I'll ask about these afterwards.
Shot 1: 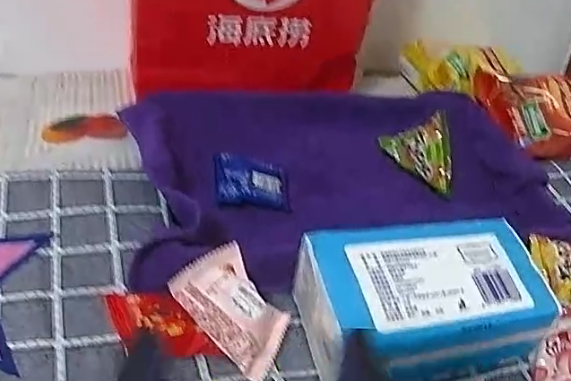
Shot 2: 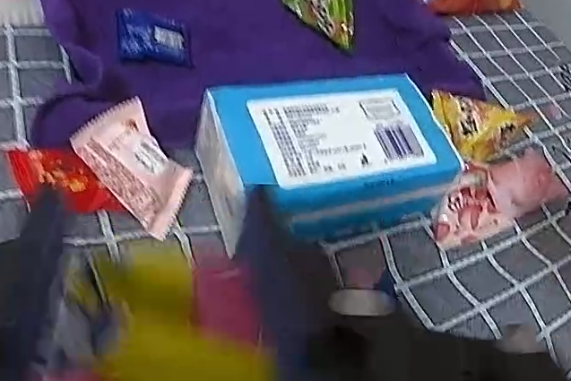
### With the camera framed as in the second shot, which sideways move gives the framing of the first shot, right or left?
Left

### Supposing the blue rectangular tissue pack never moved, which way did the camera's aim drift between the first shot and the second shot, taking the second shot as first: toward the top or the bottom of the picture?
The top

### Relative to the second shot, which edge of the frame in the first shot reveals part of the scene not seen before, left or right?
Left

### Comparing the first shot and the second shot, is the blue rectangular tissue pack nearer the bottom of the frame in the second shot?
No

